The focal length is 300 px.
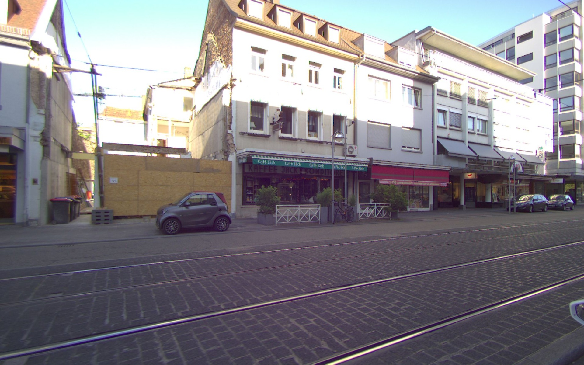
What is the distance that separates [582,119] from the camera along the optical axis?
42278mm

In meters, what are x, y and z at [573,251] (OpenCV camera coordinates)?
(6.75, 1.55, 7.24)

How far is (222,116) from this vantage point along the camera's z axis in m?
16.7

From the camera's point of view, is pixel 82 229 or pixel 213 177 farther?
pixel 213 177

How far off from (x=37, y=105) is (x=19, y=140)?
5.14 feet

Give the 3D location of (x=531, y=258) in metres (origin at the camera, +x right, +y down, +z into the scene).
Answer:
(4.90, 1.47, 6.18)

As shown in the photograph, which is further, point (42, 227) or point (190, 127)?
point (190, 127)

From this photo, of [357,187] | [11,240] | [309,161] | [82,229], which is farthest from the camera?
[357,187]

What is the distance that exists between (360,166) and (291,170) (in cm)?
441

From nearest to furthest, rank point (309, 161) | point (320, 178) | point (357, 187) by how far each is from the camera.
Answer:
1. point (309, 161)
2. point (357, 187)
3. point (320, 178)

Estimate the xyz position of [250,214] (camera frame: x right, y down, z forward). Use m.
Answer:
(-2.49, 1.60, 16.94)

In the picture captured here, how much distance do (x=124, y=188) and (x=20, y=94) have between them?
5.15m

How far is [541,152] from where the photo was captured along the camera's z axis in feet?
123

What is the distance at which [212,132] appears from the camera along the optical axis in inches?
719

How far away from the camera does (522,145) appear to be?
34.2 m

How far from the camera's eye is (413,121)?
79.0ft

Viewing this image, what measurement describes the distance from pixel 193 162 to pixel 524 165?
37151 millimetres

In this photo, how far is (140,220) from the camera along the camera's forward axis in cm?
1382

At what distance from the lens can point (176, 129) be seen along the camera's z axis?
2655 centimetres

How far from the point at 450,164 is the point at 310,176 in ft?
43.2

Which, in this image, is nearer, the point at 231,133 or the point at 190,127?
the point at 231,133

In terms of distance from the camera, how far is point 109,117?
1122 inches

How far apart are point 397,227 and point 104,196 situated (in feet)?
42.1
